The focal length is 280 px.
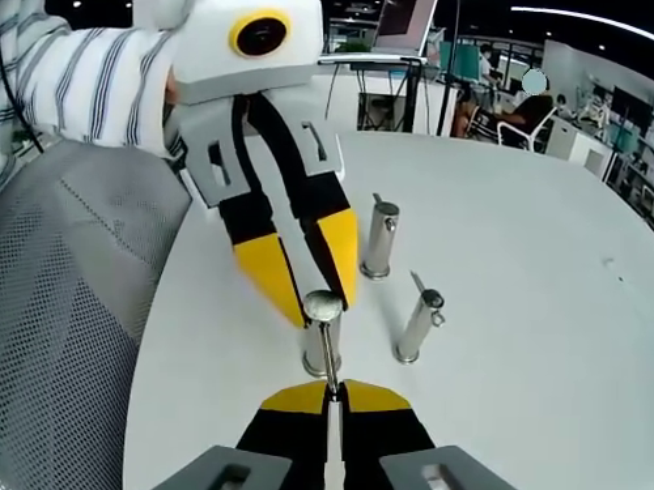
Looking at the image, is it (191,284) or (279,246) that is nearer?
(279,246)

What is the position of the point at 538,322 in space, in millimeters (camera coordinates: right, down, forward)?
(197, 68, 195)

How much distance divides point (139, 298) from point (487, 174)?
55.4 cm

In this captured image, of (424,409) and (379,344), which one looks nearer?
(424,409)

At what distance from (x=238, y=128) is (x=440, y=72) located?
6.730ft

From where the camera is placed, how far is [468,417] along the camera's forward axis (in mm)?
139

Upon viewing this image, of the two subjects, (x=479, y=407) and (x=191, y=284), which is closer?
(x=479, y=407)

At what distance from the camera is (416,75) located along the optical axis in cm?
68.8

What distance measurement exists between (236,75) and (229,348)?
0.567 feet

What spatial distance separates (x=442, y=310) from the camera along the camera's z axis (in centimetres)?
21.0

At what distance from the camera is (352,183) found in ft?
1.21

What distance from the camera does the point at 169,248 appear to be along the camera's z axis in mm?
284

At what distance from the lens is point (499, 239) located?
286 mm

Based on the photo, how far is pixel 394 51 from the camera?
0.61 meters

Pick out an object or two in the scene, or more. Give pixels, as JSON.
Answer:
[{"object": "cotter pin", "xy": [330, 353]}]

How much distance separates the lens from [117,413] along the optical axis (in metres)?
0.14

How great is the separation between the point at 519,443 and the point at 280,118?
0.847 ft

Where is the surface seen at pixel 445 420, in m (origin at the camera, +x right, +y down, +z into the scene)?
(0.077, 0.110, 0.140)
